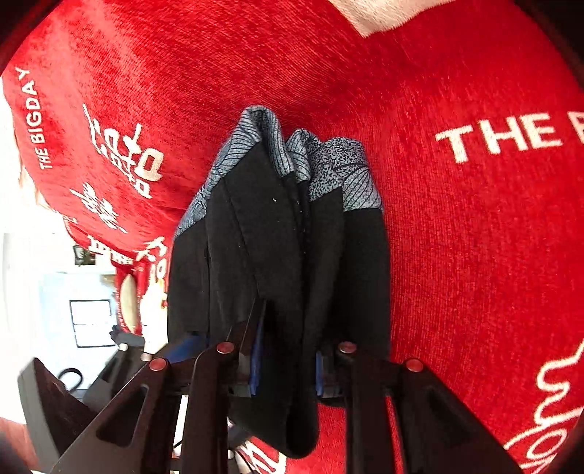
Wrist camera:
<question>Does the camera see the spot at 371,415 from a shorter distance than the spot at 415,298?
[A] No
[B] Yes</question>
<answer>[B] Yes</answer>
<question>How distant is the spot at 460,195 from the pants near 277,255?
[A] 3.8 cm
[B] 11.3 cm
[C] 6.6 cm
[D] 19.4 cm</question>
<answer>[B] 11.3 cm</answer>
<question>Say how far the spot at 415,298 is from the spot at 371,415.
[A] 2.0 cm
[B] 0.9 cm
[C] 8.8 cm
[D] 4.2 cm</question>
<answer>[C] 8.8 cm</answer>
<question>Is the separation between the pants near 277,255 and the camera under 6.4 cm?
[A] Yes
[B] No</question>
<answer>[B] No</answer>
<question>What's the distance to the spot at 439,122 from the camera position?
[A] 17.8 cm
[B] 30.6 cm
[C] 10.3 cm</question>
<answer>[C] 10.3 cm</answer>
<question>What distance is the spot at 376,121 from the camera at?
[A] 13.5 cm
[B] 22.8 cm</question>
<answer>[A] 13.5 cm</answer>
